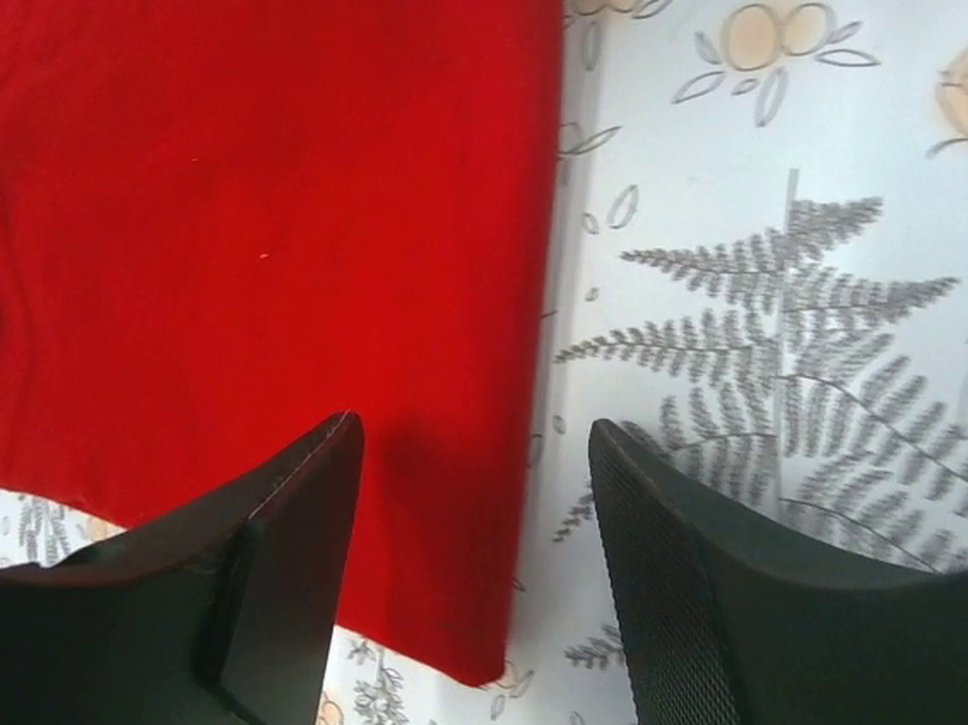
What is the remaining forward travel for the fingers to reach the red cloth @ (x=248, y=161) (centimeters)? around 7.6 cm
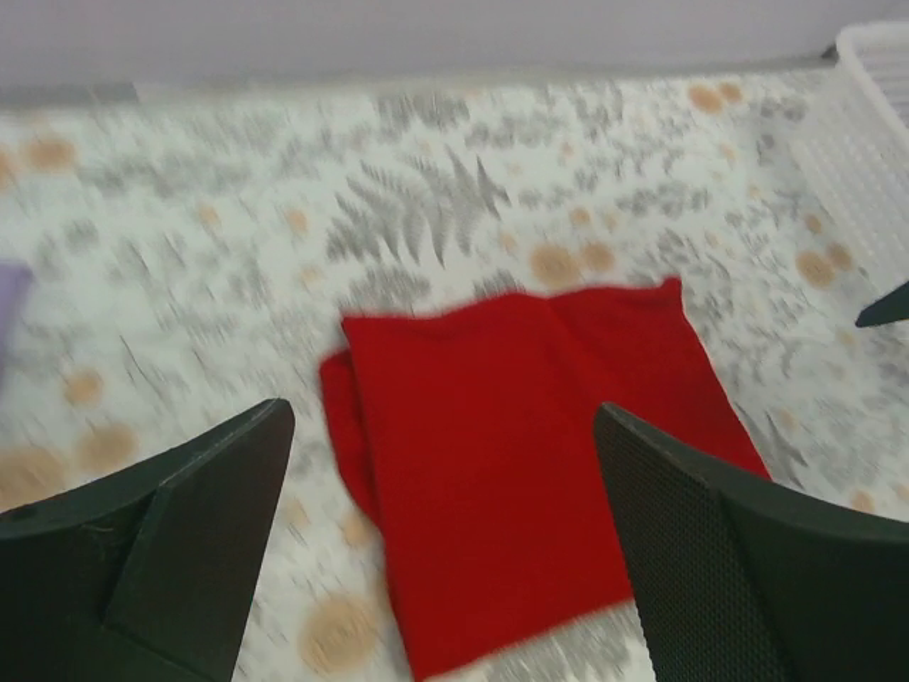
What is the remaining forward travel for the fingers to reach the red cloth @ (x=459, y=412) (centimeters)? around 10.9 cm
